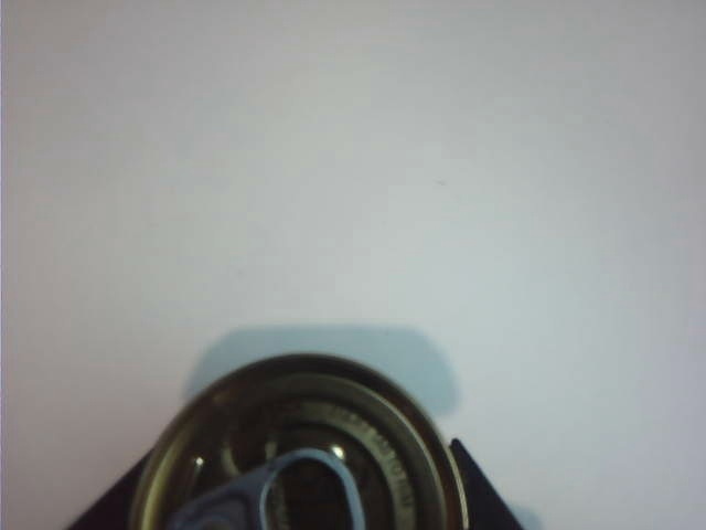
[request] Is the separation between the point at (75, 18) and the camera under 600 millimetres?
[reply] Yep.
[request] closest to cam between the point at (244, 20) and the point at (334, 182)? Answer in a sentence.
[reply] Of the point at (244, 20) and the point at (334, 182), the camera is closer to the point at (334, 182).
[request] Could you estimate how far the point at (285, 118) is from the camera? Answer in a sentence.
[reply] From the viewpoint of this photo, the point at (285, 118) is 218 millimetres away.
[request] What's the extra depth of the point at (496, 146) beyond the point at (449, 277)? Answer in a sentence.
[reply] With the point at (449, 277) set to zero depth, the point at (496, 146) sits at 28 millimetres.
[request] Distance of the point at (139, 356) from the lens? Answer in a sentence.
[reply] In camera coordinates, the point at (139, 356) has a depth of 170 millimetres.
